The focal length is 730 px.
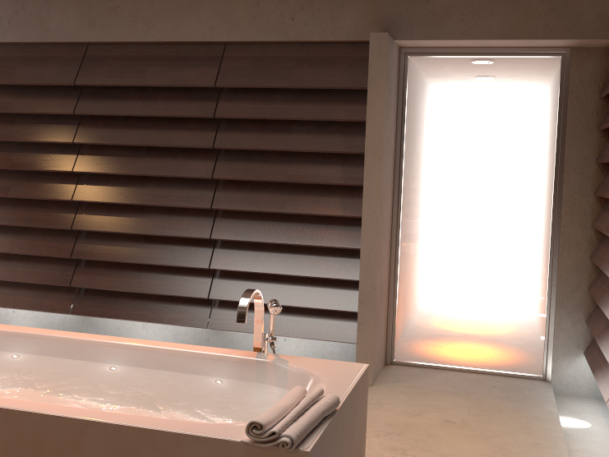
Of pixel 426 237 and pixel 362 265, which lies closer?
pixel 362 265

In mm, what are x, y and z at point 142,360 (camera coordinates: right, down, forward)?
(-649, 528, 2945)

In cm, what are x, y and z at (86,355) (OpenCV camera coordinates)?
(-89, 52, 301)

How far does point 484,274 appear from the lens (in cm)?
450

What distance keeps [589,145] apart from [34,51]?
144 inches

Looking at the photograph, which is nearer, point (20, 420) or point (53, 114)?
point (20, 420)

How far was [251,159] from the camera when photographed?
4.52m

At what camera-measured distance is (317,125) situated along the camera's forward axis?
4.42 metres

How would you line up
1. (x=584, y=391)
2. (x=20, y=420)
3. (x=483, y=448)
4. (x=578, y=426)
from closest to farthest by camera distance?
(x=20, y=420), (x=483, y=448), (x=578, y=426), (x=584, y=391)

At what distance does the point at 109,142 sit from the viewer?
4.70 m

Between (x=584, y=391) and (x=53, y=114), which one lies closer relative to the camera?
(x=584, y=391)

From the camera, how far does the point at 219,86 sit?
4.48 m

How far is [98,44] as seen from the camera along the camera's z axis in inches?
191

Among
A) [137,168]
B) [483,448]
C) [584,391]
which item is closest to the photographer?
[483,448]

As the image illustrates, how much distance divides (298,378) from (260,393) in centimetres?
15

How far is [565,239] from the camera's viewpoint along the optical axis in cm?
433

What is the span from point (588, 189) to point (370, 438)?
2.02m

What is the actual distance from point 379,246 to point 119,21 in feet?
7.36

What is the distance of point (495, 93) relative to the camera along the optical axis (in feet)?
14.4

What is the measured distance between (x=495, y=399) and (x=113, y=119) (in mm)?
2930

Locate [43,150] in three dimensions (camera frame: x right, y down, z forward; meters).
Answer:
(-1.75, -0.52, 4.90)

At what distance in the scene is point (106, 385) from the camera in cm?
269

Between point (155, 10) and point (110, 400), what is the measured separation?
9.52 ft
